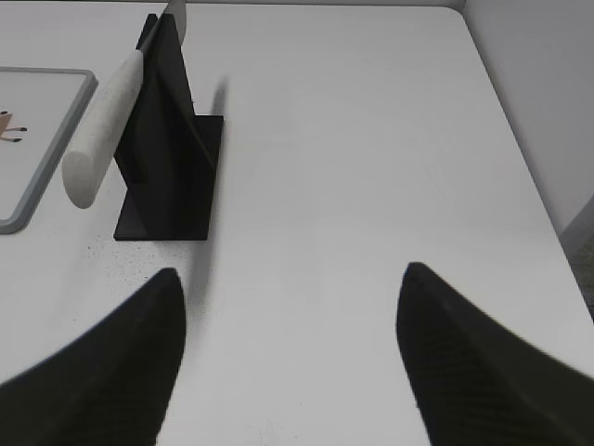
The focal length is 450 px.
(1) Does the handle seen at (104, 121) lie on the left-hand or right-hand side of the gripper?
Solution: left
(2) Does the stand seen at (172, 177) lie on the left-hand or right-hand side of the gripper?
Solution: left
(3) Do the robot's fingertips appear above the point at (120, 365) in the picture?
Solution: Yes.
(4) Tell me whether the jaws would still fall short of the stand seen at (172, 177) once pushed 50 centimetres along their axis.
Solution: No.
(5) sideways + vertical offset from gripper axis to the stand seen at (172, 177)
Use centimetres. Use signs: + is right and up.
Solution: [-9.8, -6.5]
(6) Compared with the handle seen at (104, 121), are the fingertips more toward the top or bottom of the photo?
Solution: Bottom.
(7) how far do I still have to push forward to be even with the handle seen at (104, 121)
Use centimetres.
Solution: 16.5
